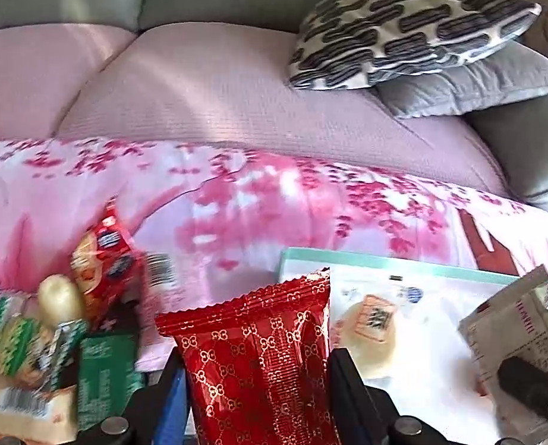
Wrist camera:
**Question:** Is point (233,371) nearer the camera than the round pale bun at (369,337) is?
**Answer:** Yes

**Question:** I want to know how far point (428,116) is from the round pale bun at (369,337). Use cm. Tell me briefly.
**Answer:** The distance from point (428,116) to the round pale bun at (369,337) is 48.9 cm.

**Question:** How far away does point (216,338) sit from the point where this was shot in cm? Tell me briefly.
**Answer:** Along the camera's viewing axis, point (216,338) is 10.7 cm out.

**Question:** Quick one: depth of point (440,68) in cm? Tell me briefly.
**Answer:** The distance between the lens and point (440,68) is 50.4 cm.

